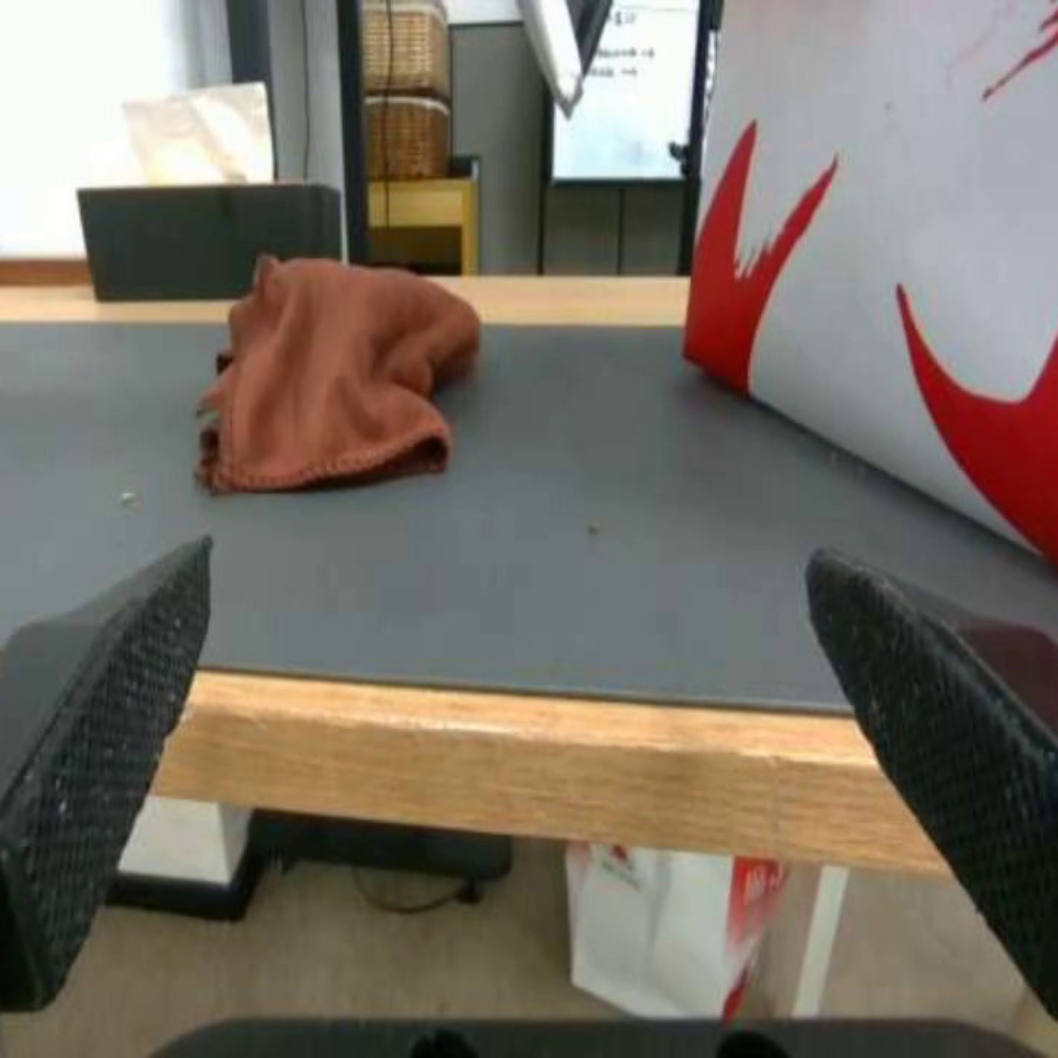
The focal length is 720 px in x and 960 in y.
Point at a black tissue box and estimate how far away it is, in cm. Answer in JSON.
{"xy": [162, 244], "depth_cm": 66.5}
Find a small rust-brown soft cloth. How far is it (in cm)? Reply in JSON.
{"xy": [338, 357], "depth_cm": 29.5}
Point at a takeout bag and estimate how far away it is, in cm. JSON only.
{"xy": [922, 254], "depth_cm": 24.5}
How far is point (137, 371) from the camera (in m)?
0.439
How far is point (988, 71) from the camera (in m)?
0.222
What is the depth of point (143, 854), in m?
1.151
